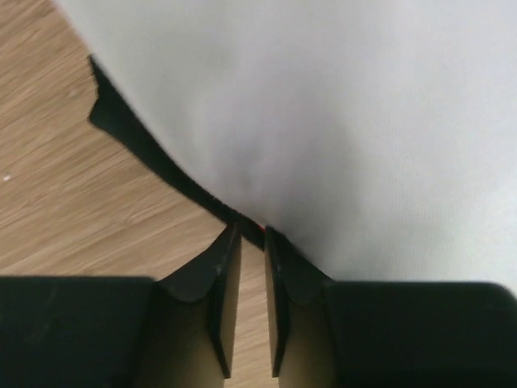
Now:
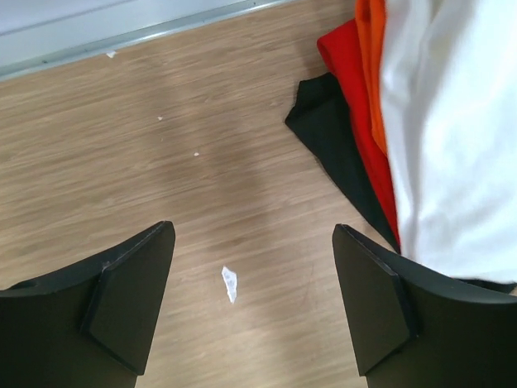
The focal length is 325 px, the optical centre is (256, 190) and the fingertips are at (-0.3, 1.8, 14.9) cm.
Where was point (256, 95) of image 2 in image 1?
[48, 86]
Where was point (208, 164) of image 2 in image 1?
[23, 188]
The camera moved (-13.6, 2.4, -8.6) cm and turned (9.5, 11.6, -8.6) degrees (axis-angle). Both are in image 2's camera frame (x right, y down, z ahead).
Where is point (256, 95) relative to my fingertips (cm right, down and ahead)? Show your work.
In image 1: (48, 86)
Lens distortion: small
With the camera's turn undone = (48, 86) rotated by (-9.5, -11.6, 8.6) degrees = (-28, 93)
Disparity in x = -28 - 256 = -284 px
Pixels from centre = -28 - 256 = -284 px
Depth = (focal length · move right - pixels from centre · move ahead) / disparity = (325 · (-13.6) - (-284) · (-8.6)) / (-284) = (-4420 - 2442.4) / (-284) = -6862.4 / (-284) = 24.2 cm
Right of the camera = (x - centre x) · depth / focal length = (256 - 256) · 24.2 / 325 = 0.0 cm
Down from the camera = (y - centre y) · depth / focal length = (95 - 190) · 24.2 / 325 = -7.1 cm
From the fingertips = (right, down, depth) - fingertips = (0.0, -7.1, 24.2) - (-0.3, 1.8, 14.9) = (0.3, -8.9, 9.3) cm
Between the fingers? no
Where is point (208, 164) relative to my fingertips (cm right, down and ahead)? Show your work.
In image 1: (23, 188)
Lens distortion: small
With the camera's turn undone = (23, 188) rotated by (-9.5, -11.6, 8.6) degrees = (-97, 199)
Disparity in x = -97 - 208 = -305 px
Pixels from centre = -97 - 256 = -353 px
Depth = (focal length · move right - pixels from centre · move ahead) / disparity = (325 · (-13.6) - (-353) · (-8.6)) / (-305) = (-4420 - 3035.8) / (-305) = -7455.8 / (-305) = 24.4 cm
Right of the camera = (x - centre x) · depth / focal length = (208 - 256) · 24.4 / 325 = -3.6 cm
Down from the camera = (y - centre y) · depth / focal length = (164 - 190) · 24.4 / 325 = -2.0 cm
From the fingertips = (right, down, depth) - fingertips = (-3.6, -2.0, 24.4) - (-0.3, 1.8, 14.9) = (-3.3, -3.8, 9.5) cm
Between the fingers? no
